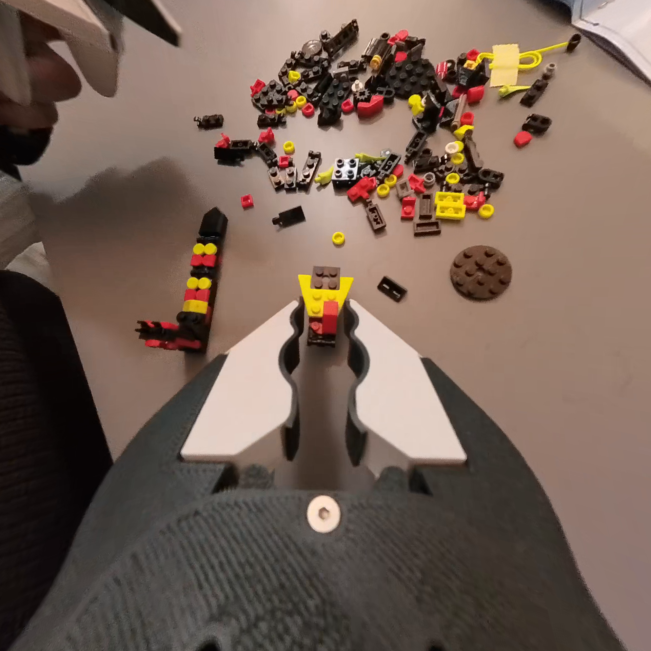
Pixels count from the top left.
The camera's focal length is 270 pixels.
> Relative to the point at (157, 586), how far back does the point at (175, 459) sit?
2.1 cm
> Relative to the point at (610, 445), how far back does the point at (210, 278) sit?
5.0 cm
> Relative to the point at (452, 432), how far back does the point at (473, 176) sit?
9.8 cm
